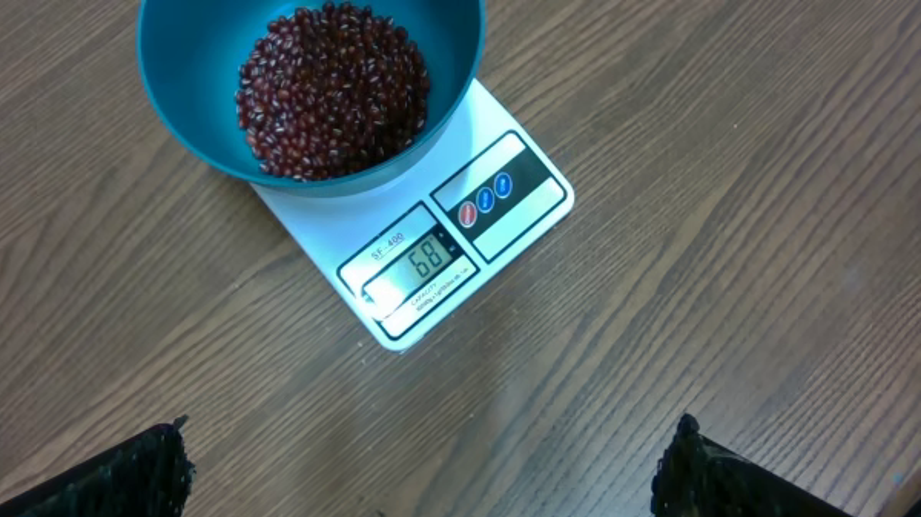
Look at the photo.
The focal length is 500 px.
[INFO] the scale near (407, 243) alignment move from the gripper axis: Left: 1.4cm; down: 4.1cm
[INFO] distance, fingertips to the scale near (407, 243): 21.2cm
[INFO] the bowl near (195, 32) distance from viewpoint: 26.9cm
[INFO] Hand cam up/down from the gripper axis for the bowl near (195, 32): Up
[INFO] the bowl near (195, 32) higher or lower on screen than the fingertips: Higher
